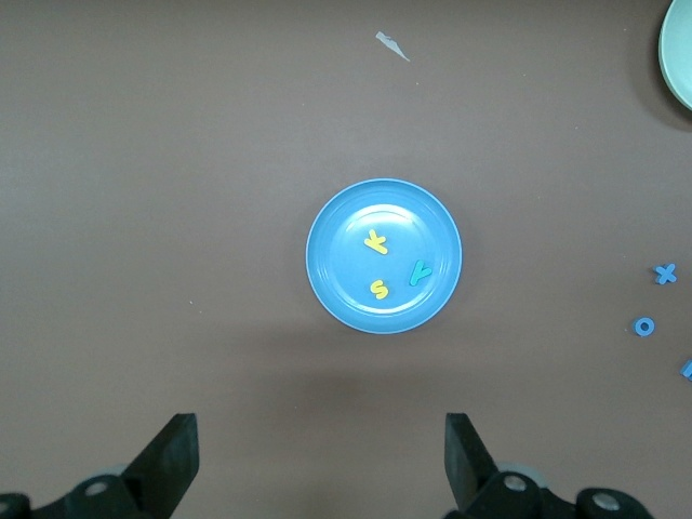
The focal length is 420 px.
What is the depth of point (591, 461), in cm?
57.0
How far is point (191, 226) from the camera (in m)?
0.561
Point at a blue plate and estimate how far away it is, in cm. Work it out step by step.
Position in the image: (383, 251)
Opposite edges: (306, 256), (461, 256)
Size in pixels = 461 - 306 = 155 px
True size ≈ 19.6 cm
Distance from the camera = focal length × true size / size in pixels = 420 × 19.6 / 155 = 53.1 cm
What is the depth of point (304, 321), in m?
0.567
